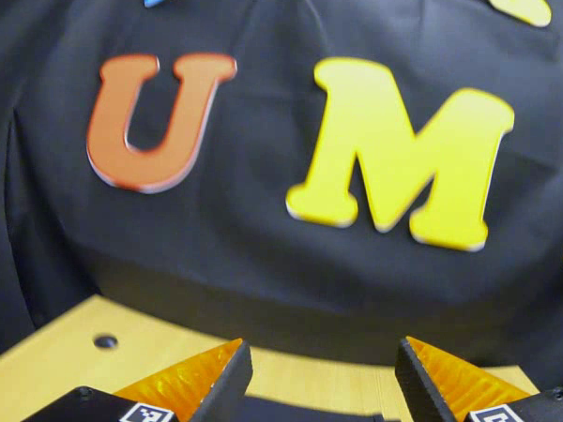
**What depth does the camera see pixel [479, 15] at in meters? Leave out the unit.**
0.349

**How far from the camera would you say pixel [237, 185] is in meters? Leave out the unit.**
0.466

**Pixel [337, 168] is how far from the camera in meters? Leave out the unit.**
0.425

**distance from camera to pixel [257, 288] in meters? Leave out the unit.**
0.485

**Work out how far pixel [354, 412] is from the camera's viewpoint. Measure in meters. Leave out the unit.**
0.402

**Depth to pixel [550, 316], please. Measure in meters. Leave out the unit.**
0.387

